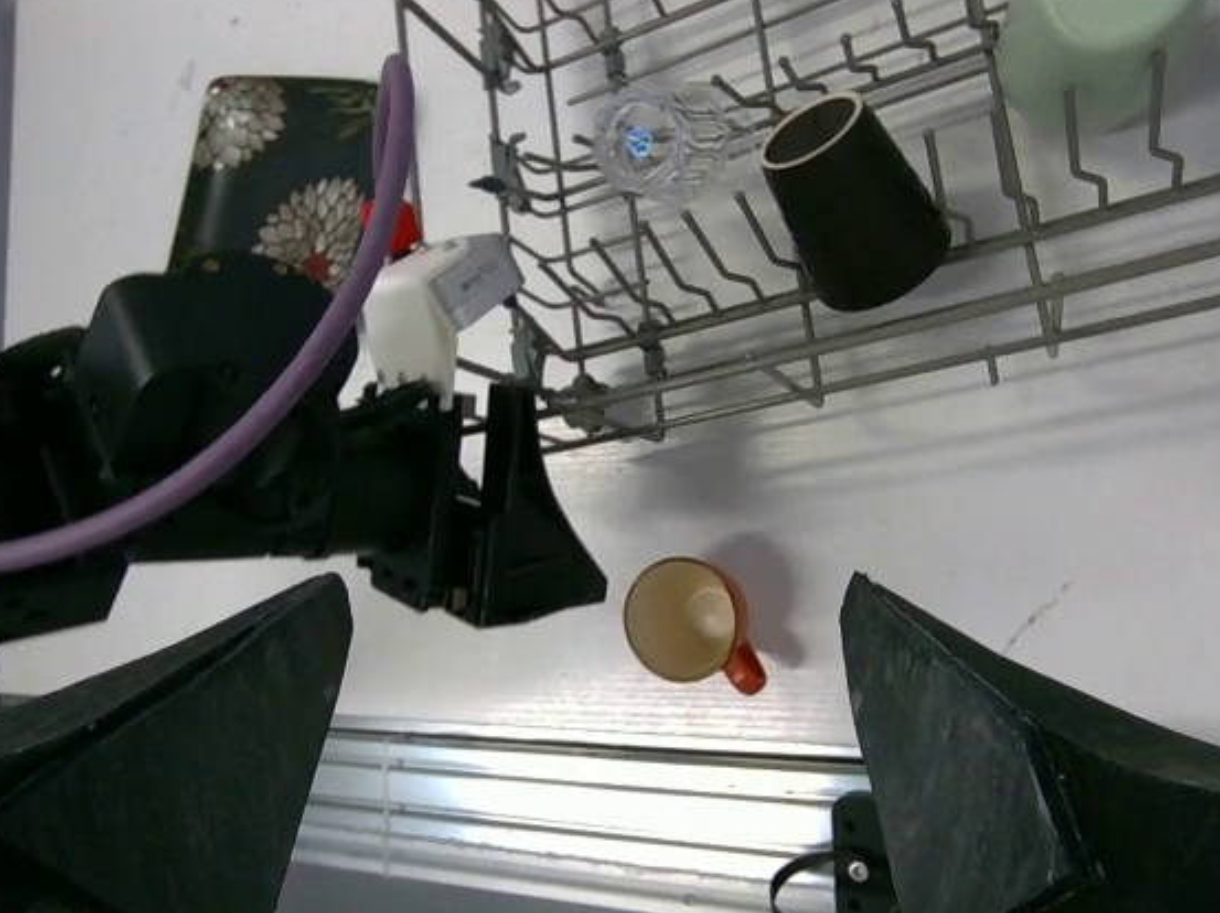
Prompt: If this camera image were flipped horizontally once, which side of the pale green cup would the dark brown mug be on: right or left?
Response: right

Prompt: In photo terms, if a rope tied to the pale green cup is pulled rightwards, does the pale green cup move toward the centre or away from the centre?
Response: away from the centre

